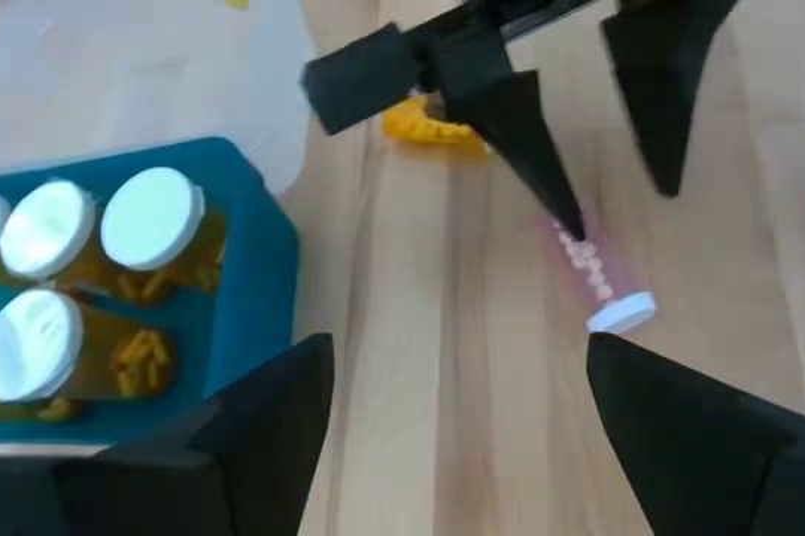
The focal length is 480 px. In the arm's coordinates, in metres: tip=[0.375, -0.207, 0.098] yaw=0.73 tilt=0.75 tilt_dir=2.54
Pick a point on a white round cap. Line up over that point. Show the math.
White round cap: pixel (33, 335)
Spot straight below the gripper: (497, 405)
Offset right in the picture ≈ -0.179 m
Offset up in the picture ≈ 0.025 m
Picture right, in the arm's axes = (cos(yaw), sin(yaw)) = (cos(0.73), sin(0.73)) = (0.745, 0.667)
Picture up, in the arm's axes = (-sin(yaw), cos(yaw)) = (-0.667, 0.745)
Move = offset right * picture right + offset up * picture up = -0.179 * (0.745, 0.667) + 0.025 * (-0.667, 0.745) = (-0.150, -0.101) m
New position = tip + move = (0.375, -0.207) + (-0.150, -0.101) = (0.225, -0.308) m
Length of the move = sqrt((-0.150)^2 + (-0.101)^2) = 0.181 m
Lined up to begin with (within 0.02 m)? 0.181 >= 0.02, so no
